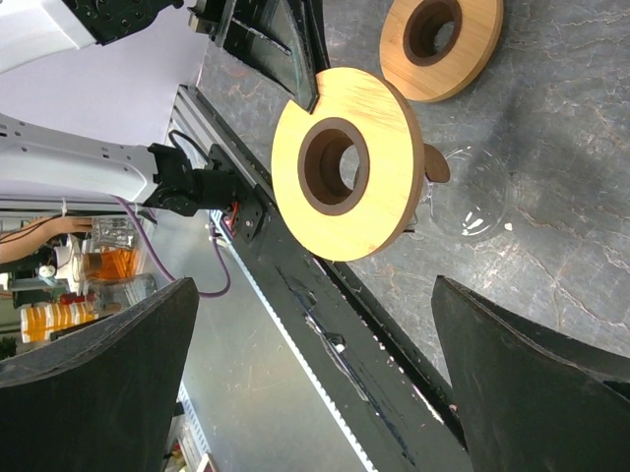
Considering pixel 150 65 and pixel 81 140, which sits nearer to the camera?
pixel 81 140

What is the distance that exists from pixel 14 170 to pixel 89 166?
0.240 feet

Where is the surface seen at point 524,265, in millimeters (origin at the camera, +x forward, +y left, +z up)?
(338, -168, -23)

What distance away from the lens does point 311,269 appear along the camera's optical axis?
54.3 centimetres

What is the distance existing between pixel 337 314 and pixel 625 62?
0.359 m

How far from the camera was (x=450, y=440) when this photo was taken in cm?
39.1

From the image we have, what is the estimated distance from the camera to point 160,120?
0.885m

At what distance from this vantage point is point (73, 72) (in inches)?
29.13

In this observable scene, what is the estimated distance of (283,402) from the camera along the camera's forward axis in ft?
1.934

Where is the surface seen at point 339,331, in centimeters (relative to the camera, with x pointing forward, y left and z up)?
(50.3, -2.9, -11.4)

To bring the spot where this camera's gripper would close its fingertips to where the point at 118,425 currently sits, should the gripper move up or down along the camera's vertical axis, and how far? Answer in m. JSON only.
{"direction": "down", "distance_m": 0.023}

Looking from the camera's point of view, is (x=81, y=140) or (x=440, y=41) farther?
(x=81, y=140)

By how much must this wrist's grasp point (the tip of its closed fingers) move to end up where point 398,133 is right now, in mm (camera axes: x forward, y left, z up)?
(81, -46, 74)

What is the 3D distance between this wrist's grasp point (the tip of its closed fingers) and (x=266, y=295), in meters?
0.479

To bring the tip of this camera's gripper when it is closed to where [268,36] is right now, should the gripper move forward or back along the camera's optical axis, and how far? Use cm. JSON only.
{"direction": "forward", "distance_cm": 13.2}

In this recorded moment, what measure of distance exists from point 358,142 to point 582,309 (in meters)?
0.210

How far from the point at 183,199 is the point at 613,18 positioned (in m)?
0.500

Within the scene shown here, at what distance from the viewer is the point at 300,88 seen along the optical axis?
10.73 inches

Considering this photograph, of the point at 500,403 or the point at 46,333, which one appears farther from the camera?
the point at 46,333

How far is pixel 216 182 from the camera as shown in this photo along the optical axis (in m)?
0.641

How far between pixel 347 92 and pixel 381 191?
0.063 metres

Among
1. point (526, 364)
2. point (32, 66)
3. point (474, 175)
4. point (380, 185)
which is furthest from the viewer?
point (32, 66)

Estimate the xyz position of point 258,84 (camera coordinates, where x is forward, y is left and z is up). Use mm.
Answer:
(634, 84, 227)

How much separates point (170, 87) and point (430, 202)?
658 millimetres

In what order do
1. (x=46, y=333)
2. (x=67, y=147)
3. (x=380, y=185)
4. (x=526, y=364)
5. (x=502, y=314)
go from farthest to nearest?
1. (x=46, y=333)
2. (x=67, y=147)
3. (x=380, y=185)
4. (x=502, y=314)
5. (x=526, y=364)

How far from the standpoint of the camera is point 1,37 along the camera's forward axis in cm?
32.7

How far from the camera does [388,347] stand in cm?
45.1
